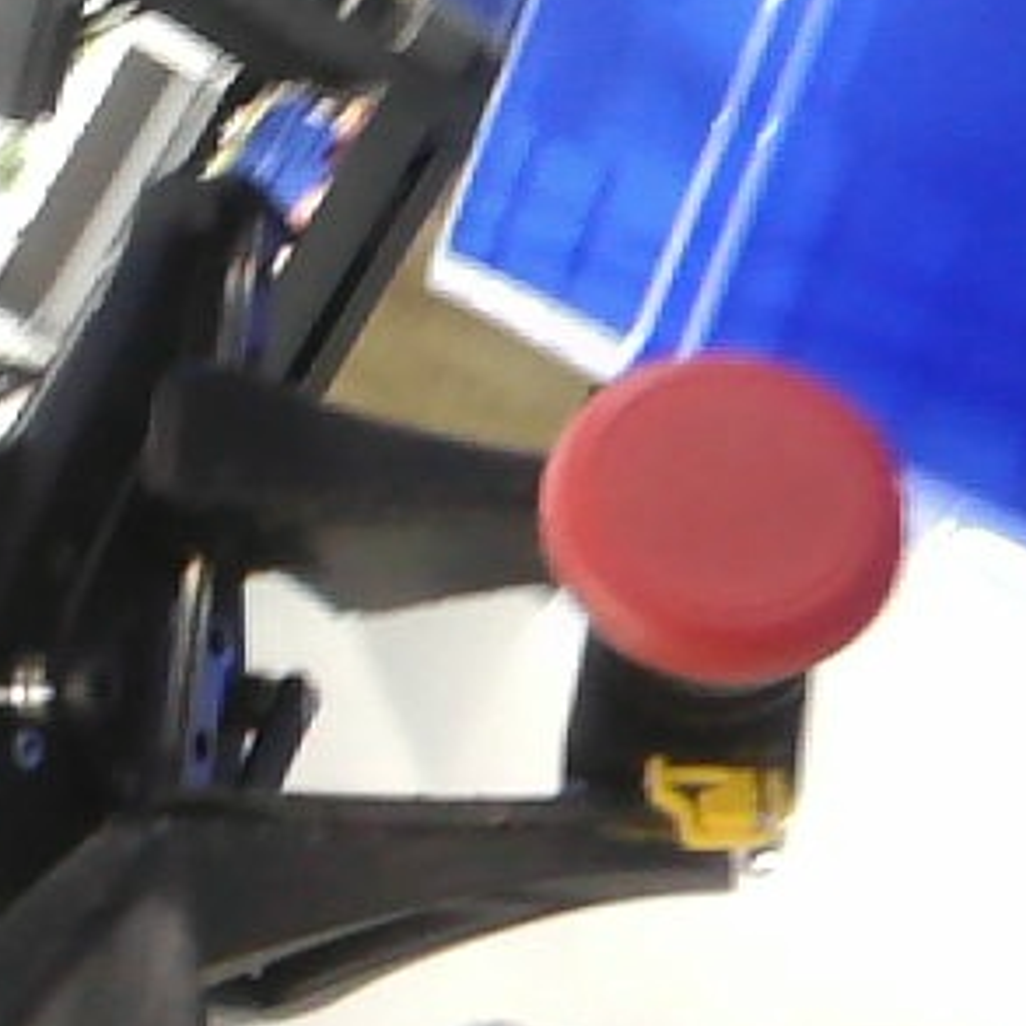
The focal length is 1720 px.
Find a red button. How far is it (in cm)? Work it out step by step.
Position in the image: (723, 505)
Edges: (625, 379), (826, 653)
Apparent size = √((826 - 625)² + (653 - 379)²) = 340 px
Actual size ≈ 3.6 cm
Distance from the camera = focal length · actual size / apparent size = 1720 · 3.6 / 340 = 18.2 cm
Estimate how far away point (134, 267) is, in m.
0.26
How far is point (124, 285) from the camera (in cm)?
26.2
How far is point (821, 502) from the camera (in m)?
0.18
